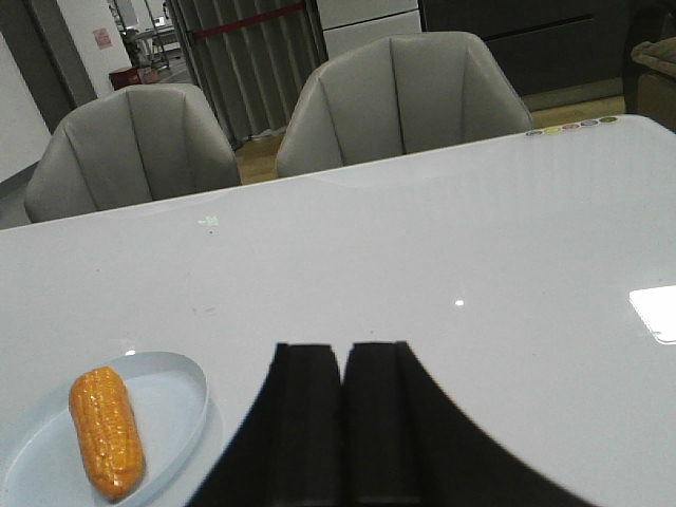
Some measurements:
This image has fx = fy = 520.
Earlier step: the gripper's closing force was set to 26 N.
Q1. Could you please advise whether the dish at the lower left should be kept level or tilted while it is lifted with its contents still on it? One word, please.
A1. Level

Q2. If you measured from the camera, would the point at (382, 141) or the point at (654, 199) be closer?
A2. The point at (654, 199) sits closer.

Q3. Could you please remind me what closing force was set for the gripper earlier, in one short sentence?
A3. The closing force was set to 26 N.

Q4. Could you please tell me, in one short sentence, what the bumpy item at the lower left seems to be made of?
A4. It seems to be made of plastic.

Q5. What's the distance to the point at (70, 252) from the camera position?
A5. Close to 81.7 cm.

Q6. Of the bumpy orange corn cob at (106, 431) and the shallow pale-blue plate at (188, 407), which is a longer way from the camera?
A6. The shallow pale-blue plate sits farther back.

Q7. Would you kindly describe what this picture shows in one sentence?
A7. A dark two-fingered gripper points over a white table with an orange corn cob on a pale-blue plate at the lower left, and two grey chairs stand on the far side.

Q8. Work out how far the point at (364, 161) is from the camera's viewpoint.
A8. Its depth is about 104.7 cm.

